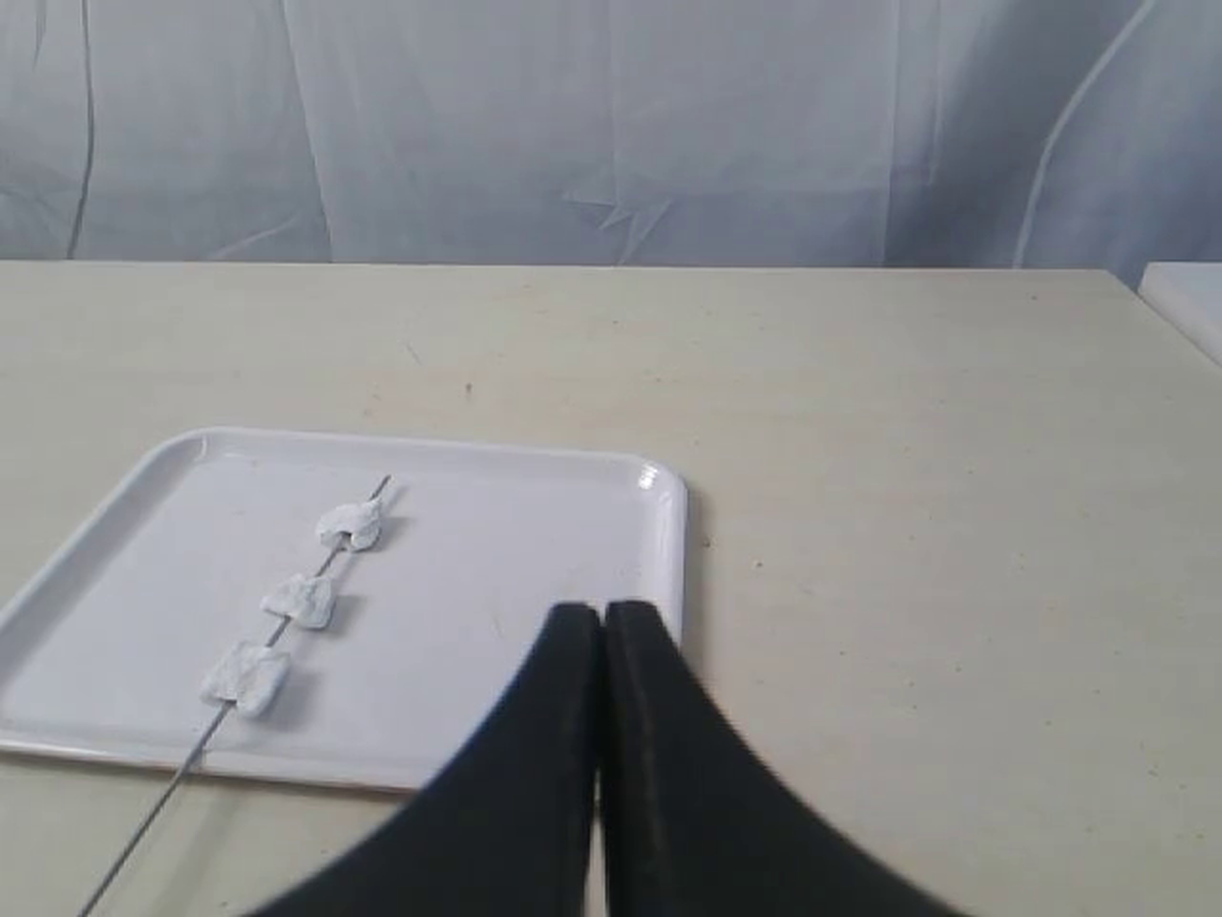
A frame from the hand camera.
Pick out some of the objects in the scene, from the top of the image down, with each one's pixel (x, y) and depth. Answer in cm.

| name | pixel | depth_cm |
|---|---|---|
| white tray | [105, 654] | 36.2 |
| skewer with white pieces | [249, 677] | 34.9 |

